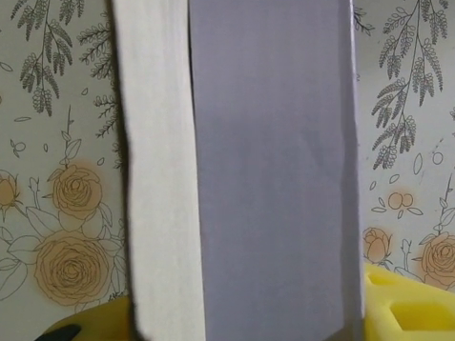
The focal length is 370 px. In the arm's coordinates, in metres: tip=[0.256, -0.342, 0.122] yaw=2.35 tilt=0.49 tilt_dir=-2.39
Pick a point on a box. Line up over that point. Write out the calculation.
Box: pixel (265, 136)
Going straight down, the gripper lands at: (285, 282)
Gap right in the picture: about -0.003 m
Gap up in the picture: about 0.034 m
Picture right, in the arm's axes = (cos(yaw), sin(yaw)) = (cos(2.35), sin(2.35)) = (-0.703, 0.711)
Picture up, in the arm's axes = (-sin(yaw), cos(yaw)) = (-0.711, -0.703)
Move = gap right * picture right + gap up * picture up = -0.003 * (-0.703, 0.711) + 0.034 * (-0.711, -0.703) = (-0.022, -0.026) m
Target = tip + move = (0.256, -0.342) + (-0.022, -0.026) = (0.234, -0.368) m
Length of the move = sqrt((-0.022)^2 + (-0.026)^2) = 0.034 m
Lined up already (within 0.02 m)? 0.034 >= 0.02, so no
